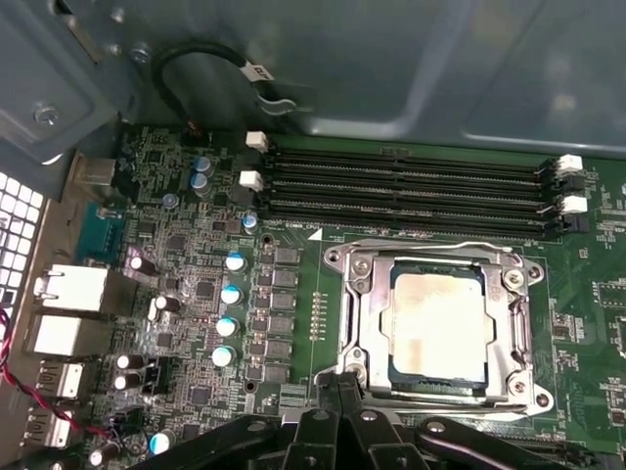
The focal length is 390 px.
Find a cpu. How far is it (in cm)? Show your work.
Pixel: (437, 328)
Opposite edges: (380, 323), (485, 329)
Size in the image = sqrt((485 - 380)**2 + (329 - 323)**2) = 105 px
True size ~ 4.5 cm
Depth = focal length * true size / size in the image = 390 * 4.5 / 105 = 16.7 cm
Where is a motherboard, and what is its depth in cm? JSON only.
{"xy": [294, 295], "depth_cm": 17.6}
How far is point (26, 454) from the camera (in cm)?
14.8
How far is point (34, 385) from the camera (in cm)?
15.2
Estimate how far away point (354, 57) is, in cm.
15.0
